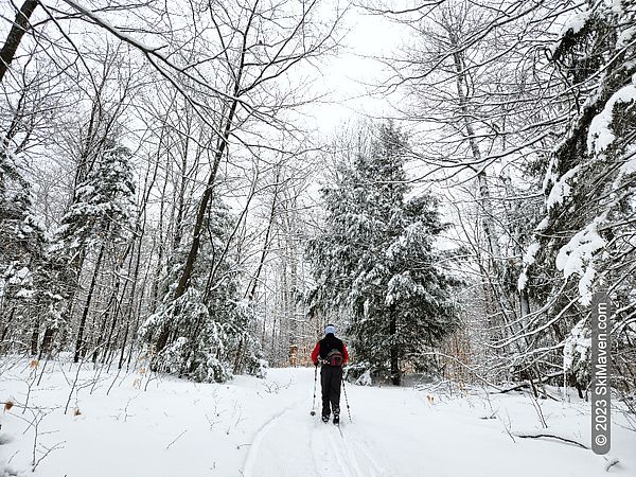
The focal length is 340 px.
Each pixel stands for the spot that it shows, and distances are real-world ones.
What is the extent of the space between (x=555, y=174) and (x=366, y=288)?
970 cm

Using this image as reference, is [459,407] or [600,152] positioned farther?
[459,407]

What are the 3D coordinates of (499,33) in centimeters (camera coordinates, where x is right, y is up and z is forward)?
(241, 272, 454)

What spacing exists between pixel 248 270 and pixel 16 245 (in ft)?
22.1

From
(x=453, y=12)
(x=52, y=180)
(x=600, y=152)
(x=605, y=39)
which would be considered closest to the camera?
(x=600, y=152)

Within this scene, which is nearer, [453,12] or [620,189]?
[620,189]

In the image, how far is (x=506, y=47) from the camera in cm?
453

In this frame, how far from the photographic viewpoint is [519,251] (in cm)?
719

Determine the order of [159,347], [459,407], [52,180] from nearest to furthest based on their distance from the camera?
[459,407] → [159,347] → [52,180]

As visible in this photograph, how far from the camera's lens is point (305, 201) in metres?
19.1

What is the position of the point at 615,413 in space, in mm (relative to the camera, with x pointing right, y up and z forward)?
(3644, -2150, 4199)

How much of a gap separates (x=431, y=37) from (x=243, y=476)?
600 cm

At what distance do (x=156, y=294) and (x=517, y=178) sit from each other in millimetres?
11390

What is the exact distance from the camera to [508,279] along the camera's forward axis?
7062 mm

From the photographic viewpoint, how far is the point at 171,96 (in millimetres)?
8539

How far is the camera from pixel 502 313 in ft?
19.2

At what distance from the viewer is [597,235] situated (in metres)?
2.75

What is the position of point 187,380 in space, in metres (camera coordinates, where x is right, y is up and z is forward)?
(-3.73, -4.04, 9.77)

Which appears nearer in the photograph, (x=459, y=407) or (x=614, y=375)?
(x=614, y=375)

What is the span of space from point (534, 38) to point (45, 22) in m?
6.10

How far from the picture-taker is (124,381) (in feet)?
22.6

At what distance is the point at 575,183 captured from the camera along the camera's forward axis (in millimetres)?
3104

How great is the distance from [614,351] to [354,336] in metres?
10.7
